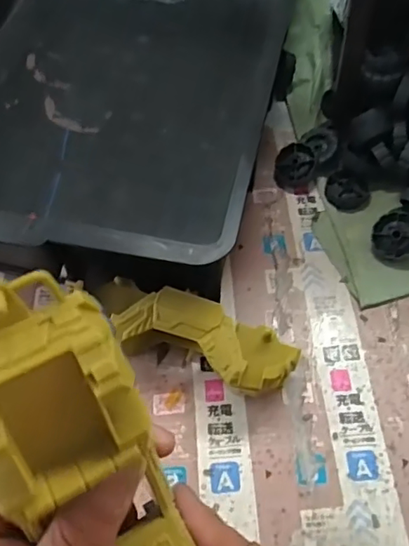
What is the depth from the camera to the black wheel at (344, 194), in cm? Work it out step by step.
Edge pixels: (324, 191), (370, 192)
Physical size across the view ≈ 4.1 cm
Size in the image = √((370 − 324)² + (192 − 191)²) = 46 px
Focal length ≈ 560 px
Depth = focal length × physical size / size in the image = 560 × 4.1 / 46 = 49.9 cm
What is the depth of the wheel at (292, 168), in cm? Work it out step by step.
Edge pixels: (294, 142), (294, 193)
Physical size across the view ≈ 4.7 cm
Size in the image = 193 − 142 = 51 px
Depth = focal length × physical size / size in the image = 560 × 4.7 / 51 = 51.6 cm
